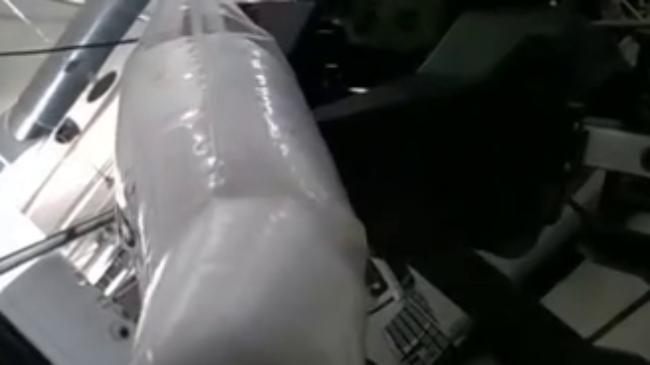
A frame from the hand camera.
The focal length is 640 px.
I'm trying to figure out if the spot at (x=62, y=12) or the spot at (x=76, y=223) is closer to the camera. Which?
the spot at (x=62, y=12)
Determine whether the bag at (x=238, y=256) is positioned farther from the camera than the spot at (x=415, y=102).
nope
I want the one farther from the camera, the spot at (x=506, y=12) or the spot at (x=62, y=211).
the spot at (x=62, y=211)
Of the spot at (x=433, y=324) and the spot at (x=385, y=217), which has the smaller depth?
the spot at (x=385, y=217)
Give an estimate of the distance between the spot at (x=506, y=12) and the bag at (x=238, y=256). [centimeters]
13.9 cm
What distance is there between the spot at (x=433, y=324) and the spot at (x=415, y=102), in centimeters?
106.4 cm
